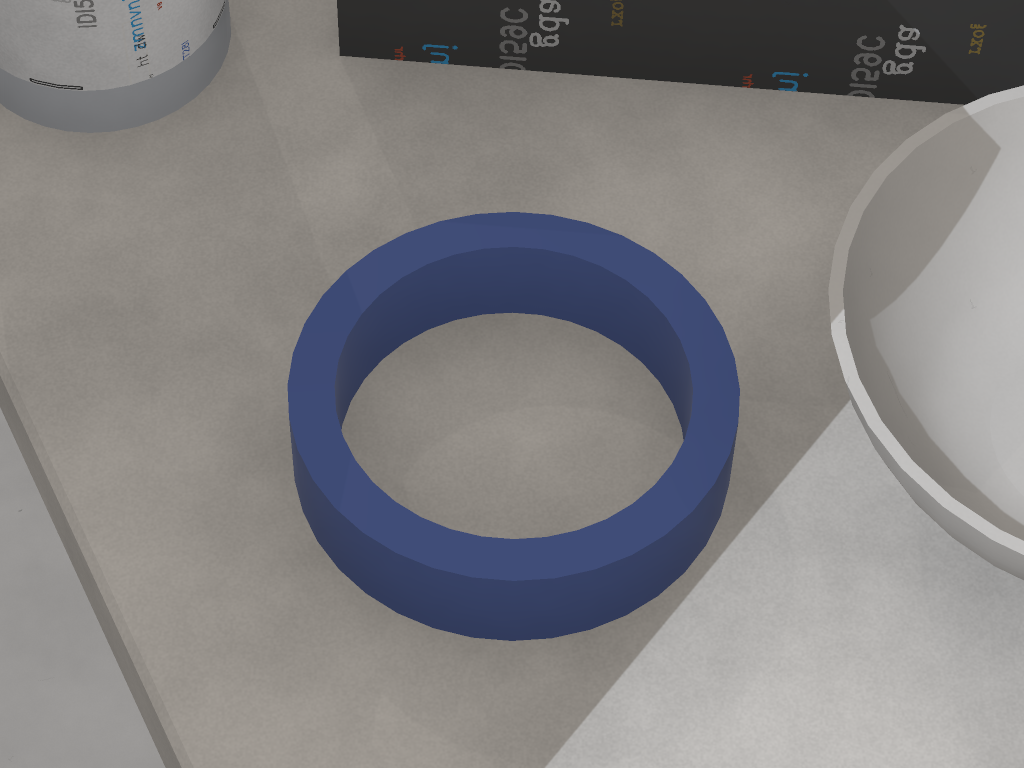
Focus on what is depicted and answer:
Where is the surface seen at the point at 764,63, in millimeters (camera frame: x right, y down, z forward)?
(60, -77, 644)

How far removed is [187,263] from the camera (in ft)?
2.03

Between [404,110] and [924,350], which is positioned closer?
[924,350]

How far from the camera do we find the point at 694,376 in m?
0.57

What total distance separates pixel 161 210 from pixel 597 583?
0.15 meters

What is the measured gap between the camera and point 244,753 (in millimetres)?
545

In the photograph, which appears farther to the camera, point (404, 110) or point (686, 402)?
point (404, 110)

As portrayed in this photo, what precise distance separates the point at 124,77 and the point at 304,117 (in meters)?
0.04

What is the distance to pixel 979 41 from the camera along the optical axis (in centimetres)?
63.1

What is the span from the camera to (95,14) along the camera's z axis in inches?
23.94

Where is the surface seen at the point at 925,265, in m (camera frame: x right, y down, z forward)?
(0.091, -0.026, 0.594)

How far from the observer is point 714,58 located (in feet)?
2.11

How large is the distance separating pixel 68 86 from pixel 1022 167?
0.22 meters

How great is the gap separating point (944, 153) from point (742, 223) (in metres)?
0.06

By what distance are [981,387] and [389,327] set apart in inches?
5.19

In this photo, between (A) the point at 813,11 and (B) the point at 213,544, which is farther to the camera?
(A) the point at 813,11

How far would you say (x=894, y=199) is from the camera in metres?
0.58

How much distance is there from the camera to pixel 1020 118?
593 mm

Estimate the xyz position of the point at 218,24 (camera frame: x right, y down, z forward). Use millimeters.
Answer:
(-70, -86, 643)

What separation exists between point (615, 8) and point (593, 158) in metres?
0.04

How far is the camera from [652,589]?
0.56m
